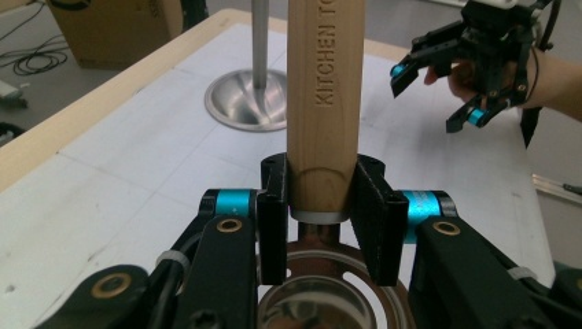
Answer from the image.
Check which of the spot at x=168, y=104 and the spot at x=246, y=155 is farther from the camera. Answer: spot at x=168, y=104
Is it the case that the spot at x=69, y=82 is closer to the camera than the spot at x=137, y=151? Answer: No.
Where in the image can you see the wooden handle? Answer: x=323, y=103
